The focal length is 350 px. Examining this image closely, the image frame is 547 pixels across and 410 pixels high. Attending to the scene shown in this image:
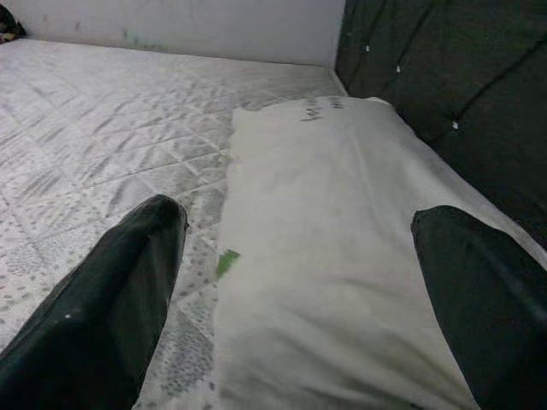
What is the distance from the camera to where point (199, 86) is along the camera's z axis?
110.0 centimetres

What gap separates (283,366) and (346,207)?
158mm

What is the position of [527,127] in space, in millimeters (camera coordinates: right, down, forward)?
(275, -80, 375)

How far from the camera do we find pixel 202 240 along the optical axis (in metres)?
0.53

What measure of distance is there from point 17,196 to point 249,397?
0.51 meters

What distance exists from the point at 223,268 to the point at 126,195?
318mm

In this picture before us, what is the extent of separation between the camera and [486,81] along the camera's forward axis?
0.45m

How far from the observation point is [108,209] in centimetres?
56.2

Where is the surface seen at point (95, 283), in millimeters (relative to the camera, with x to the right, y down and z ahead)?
(-31, 14, 61)

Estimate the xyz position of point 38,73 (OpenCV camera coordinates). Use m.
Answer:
(-0.716, -0.390, 1.066)

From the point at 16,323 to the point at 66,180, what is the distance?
0.30 metres

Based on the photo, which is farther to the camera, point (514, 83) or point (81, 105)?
point (81, 105)

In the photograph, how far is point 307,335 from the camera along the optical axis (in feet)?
0.94

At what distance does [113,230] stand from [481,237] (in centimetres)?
8.1

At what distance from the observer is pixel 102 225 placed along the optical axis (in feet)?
1.75

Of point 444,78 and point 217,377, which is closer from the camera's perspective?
point 217,377

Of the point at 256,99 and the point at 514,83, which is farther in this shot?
the point at 256,99

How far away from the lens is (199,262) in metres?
0.49

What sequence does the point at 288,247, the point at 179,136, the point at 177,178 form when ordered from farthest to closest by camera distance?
the point at 179,136 > the point at 177,178 > the point at 288,247

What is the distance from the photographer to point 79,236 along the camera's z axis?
50.6 cm

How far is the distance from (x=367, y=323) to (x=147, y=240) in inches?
9.56

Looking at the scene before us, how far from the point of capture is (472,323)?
7.5cm

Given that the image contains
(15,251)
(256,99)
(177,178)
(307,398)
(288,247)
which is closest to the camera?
(307,398)
